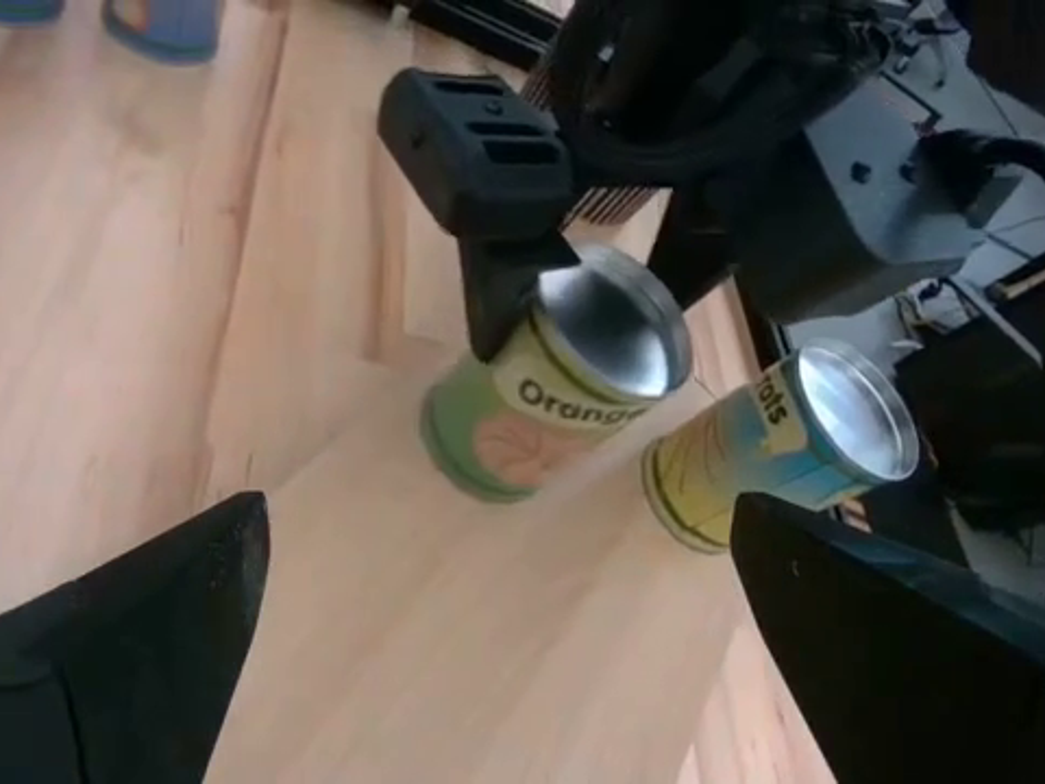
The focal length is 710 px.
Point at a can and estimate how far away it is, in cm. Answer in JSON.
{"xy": [806, 438], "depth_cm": 28.9}
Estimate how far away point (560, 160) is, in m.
0.185
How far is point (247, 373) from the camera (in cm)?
33.5
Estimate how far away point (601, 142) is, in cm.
20.1
